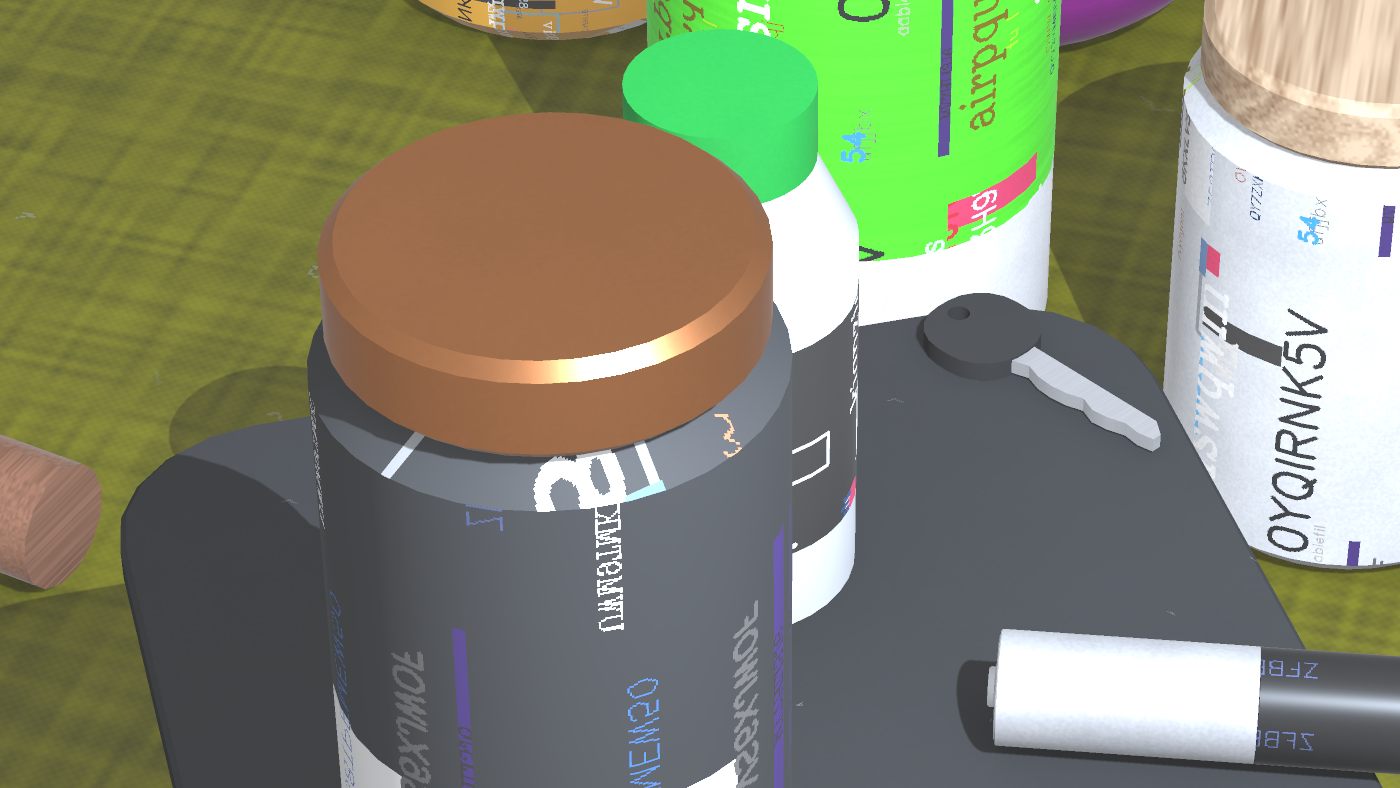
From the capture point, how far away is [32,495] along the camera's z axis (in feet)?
2.919

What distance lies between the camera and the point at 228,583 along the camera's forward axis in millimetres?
726

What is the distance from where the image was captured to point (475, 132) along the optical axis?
0.575 metres

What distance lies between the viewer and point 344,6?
3.536 feet

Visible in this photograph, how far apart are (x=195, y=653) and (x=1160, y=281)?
336 mm

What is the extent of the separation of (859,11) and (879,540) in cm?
18.4

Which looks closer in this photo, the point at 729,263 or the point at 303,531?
the point at 729,263

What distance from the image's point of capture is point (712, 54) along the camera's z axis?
680mm

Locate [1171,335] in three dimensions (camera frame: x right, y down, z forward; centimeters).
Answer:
(9.7, -1.2, 90.3)

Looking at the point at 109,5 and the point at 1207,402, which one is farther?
the point at 109,5

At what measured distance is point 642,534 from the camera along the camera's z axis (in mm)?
550

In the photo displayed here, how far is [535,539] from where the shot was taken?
54.7cm

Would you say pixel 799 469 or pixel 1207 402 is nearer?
pixel 799 469

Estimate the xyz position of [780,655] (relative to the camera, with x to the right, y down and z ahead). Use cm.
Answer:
(1.1, 3.5, 58.7)

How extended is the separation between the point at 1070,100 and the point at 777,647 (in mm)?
475

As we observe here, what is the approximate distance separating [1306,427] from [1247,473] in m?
0.020

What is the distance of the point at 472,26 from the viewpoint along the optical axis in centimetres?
106.7

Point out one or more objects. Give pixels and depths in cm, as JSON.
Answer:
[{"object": "battery", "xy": [1196, 701], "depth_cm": 67.8}]
